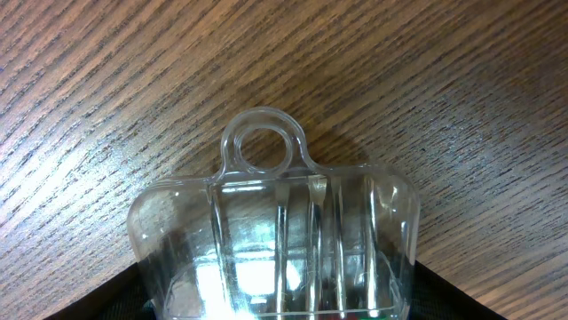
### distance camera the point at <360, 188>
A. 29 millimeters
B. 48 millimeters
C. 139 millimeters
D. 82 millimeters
D. 82 millimeters

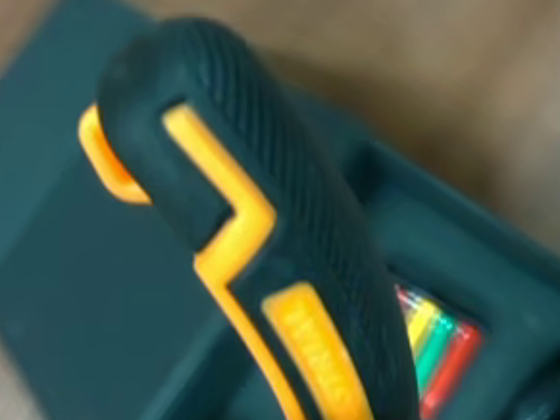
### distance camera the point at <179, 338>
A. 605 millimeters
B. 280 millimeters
B. 280 millimeters

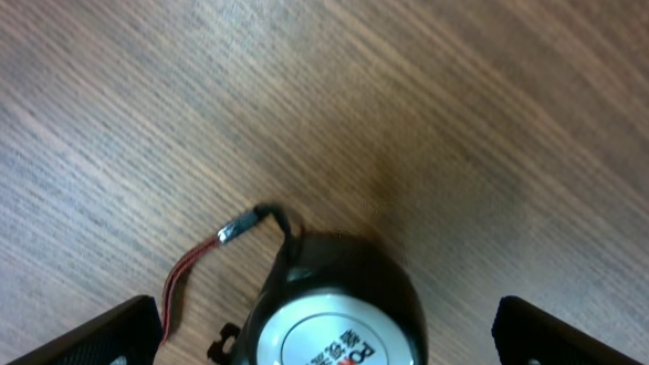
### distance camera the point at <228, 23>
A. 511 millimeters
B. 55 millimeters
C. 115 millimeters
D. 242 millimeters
C. 115 millimeters

